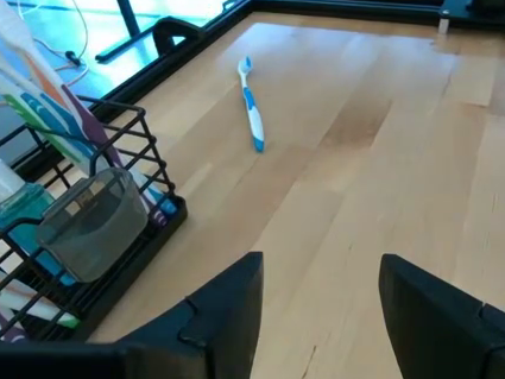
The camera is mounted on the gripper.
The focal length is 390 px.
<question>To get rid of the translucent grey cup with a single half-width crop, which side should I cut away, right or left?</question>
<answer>left</answer>
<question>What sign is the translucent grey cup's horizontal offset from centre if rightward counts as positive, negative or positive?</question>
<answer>negative</answer>
